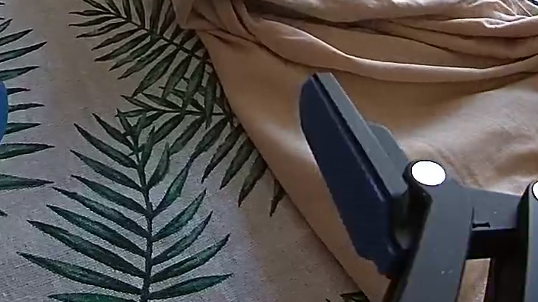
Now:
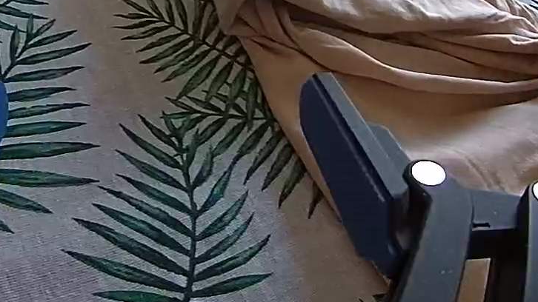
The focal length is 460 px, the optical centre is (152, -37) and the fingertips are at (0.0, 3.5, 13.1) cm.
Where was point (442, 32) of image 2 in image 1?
[411, 19]
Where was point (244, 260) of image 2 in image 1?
[202, 260]
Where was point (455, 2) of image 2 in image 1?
out of view
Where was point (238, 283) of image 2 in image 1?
[196, 285]
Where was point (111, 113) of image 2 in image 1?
[66, 113]
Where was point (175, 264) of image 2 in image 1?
[131, 265]
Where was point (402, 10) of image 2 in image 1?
out of view
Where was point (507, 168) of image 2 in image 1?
[482, 159]
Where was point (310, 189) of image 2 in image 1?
[272, 186]
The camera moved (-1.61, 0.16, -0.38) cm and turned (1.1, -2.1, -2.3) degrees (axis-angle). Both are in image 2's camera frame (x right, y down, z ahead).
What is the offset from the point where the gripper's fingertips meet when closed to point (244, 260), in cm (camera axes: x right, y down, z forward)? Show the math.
In image 1: (202, 260)
Lens distortion: too large to triangulate
Depth ~ 15.1 cm
Right of the camera ~ 3.6 cm
Down from the camera ~ 11.7 cm
Offset = (right, down, depth) - fingertips = (3.6, 11.7, 15.1) - (0.0, 3.5, 13.1) = (3.6, 8.2, 2.0) cm
If I closed now, would that point be between the fingertips? no
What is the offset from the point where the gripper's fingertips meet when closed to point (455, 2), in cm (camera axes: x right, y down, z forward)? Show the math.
In image 1: out of view, so can't triangulate
Depth ~ 26.1 cm
Right of the camera ~ 20.5 cm
Down from the camera ~ 2.7 cm
Offset = (right, down, depth) - fingertips = (20.5, 2.7, 26.1) - (0.0, 3.5, 13.1) = (20.5, -0.8, 13.0) cm
If I closed now, would that point be between the fingertips? no
